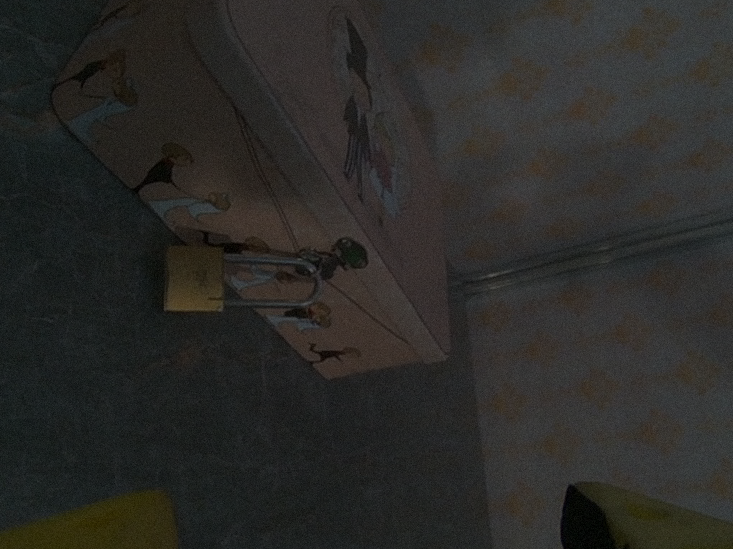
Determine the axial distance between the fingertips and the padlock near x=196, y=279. approximately 16.0 centimetres
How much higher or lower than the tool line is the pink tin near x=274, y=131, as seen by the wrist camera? up 3.7 centimetres
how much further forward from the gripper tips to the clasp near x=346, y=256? approximately 18.5 centimetres
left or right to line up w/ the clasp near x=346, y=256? left
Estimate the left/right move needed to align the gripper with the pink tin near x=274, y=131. left 3.9 centimetres
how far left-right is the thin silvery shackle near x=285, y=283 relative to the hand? left 4.7 centimetres
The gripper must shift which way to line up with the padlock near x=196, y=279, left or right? left
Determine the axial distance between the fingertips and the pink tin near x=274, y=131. approximately 15.6 centimetres
